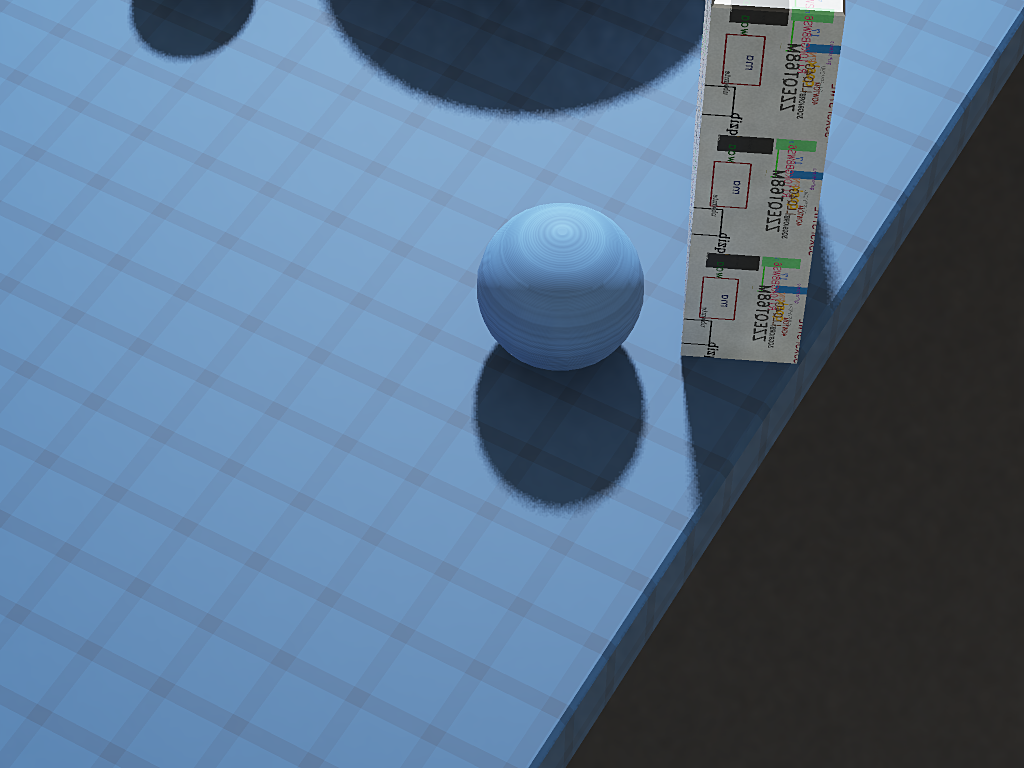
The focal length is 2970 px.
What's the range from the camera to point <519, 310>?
0.915 m.

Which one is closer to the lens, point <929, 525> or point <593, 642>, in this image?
Point <593, 642>.

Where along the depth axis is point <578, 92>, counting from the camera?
1.024 m.

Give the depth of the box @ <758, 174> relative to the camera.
0.882 m.

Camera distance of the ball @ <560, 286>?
0.910 m.

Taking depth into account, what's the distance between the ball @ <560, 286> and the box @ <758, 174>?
0.072 m.

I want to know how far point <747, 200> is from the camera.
0.891 m.

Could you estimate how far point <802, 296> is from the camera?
0.925 m.

